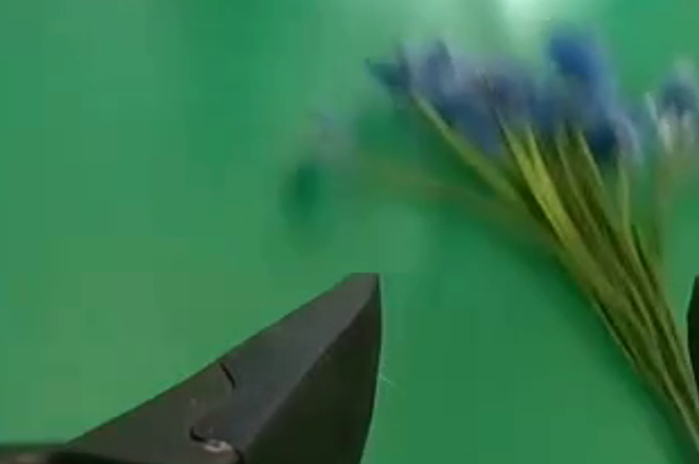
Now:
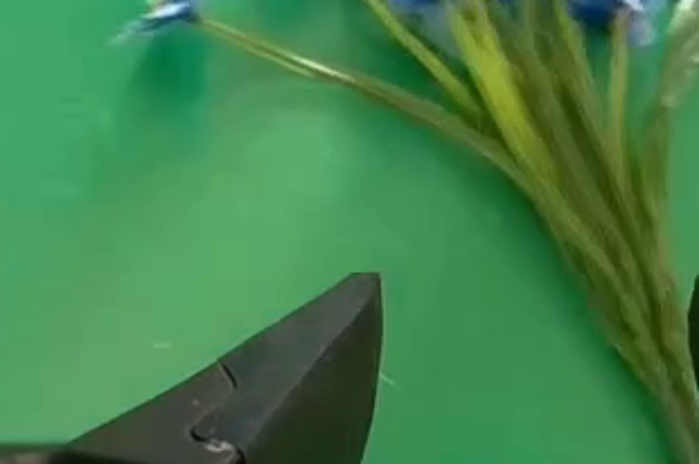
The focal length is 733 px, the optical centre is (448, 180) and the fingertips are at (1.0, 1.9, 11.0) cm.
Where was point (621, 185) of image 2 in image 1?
[633, 258]
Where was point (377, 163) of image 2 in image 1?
[455, 246]
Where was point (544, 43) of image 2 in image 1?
[571, 156]
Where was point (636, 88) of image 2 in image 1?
[636, 190]
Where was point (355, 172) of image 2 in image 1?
[438, 251]
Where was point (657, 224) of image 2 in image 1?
[660, 285]
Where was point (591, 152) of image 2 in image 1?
[609, 233]
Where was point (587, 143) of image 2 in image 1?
[605, 227]
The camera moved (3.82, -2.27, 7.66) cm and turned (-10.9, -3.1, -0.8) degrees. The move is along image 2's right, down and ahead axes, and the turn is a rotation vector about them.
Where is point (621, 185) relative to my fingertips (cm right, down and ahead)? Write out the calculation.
In image 1: (633, 258)
Lens distortion: small
Corrected for the turn = (633, 258) rotated by (10.9, 3.1, 0.8) degrees = (675, 121)
Disparity in y = 121 − 185 = -64 px
Pixels from centre = 121 − 180 = -59 px
Depth = (focal length × move down − pixels from centre × move ahead) ÷ disparity = (733 × (-2.27) − (-59) × 7.66) ÷ (-64) = (-1663.91 − (-451.94)) ÷ (-64) = -1211.97 ÷ (-64) = 18.9 cm
Right of the camera = (x − centre x) × depth ÷ focal length = (621 − 448) × 18.9 ÷ 733 = 4.5 cm
Down from the camera = (y − centre y) × depth ÷ focal length = (185 − 180) × 18.9 ÷ 733 = 0.1 cm
Offset = (right, down, depth) − fingertips = (4.5, 0.1, 18.9) − (1.0, 1.9, 11.0) = (3.5, -1.8, 7.9) cm
Is that point where the fingertips would close? no
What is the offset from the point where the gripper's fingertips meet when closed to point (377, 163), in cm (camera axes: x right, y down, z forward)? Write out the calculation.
In image 1: (455, 246)
Lens distortion: small
Corrected for the turn = (455, 246) rotated by (10.9, 3.1, 0.8) degrees = (495, 106)
Disparity in x = 495 − 377 = 118 px
Pixels from centre = 495 − 448 = 47 px
Depth = (focal length × move right − pixels from centre × move ahead) ÷ disparity = (733 × 3.82 − 47 × 7.66) ÷ 118 = (2800.06 − 360.02) ÷ 118 = 2440.04 ÷ 118 = 20.7 cm
Right of the camera = (x − centre x) × depth ÷ focal length = (377 − 448) × 20.7 ÷ 733 = -2.0 cm
Down from the camera = (y − centre y) × depth ÷ focal length = (163 − 180) × 20.7 ÷ 733 = -0.5 cm
Offset = (right, down, depth) − fingertips = (-2.0, -0.5, 20.7) − (1.0, 1.9, 11.0) = (-3.0, -2.4, 9.7) cm
Is that point where the fingertips would close? no
